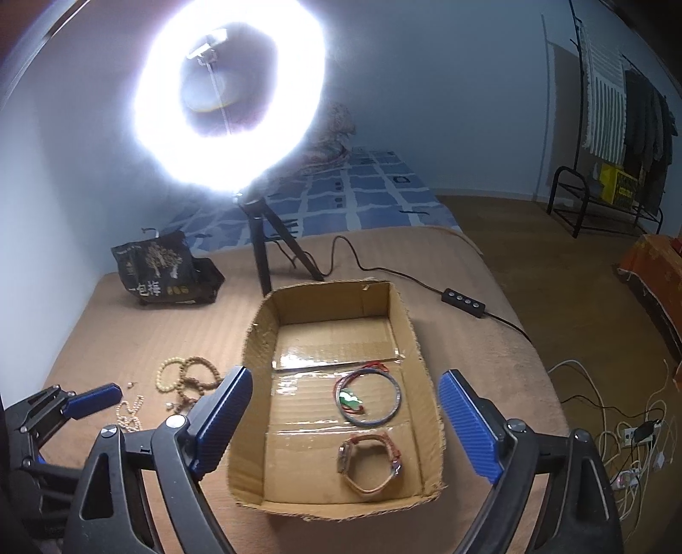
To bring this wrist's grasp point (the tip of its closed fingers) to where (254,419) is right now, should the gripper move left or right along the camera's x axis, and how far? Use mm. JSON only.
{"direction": "left", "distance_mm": 91}

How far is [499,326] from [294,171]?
996 millimetres

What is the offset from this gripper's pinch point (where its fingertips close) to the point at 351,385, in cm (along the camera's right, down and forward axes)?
(0.8, 6.5, 15.9)

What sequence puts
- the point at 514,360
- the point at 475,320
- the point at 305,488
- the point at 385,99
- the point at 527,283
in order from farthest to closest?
the point at 385,99
the point at 527,283
the point at 475,320
the point at 514,360
the point at 305,488

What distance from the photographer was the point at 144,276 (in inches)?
15.95

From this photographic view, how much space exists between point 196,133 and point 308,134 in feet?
2.54

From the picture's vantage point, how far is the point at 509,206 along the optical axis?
56.51 inches

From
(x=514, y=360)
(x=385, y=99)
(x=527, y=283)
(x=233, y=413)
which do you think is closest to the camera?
(x=233, y=413)

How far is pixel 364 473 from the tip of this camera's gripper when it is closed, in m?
0.15

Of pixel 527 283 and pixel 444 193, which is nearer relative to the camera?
pixel 527 283

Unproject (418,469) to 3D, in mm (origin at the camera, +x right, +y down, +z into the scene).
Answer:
(72, 164, 203)

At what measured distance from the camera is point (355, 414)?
0.26m

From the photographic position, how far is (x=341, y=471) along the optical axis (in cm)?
19.7

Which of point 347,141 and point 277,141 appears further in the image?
point 347,141

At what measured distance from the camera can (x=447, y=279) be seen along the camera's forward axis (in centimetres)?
42.0

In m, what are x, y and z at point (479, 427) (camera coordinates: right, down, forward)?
(0.047, 0.045, 0.073)

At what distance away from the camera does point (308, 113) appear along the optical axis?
231 mm

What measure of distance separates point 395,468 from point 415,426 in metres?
0.06

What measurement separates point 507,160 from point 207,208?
1824 millimetres

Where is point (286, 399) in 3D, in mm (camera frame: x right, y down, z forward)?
(-65, 118, 280)

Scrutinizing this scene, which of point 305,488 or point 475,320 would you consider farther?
point 475,320

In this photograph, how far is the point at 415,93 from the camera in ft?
3.78

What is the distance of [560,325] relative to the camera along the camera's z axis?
27.75 inches

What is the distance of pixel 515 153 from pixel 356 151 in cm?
112.9

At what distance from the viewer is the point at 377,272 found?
45.1cm

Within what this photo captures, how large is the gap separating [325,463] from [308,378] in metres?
0.11

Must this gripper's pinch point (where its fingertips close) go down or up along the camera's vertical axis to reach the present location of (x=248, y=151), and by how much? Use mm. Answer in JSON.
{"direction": "up", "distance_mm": 212}
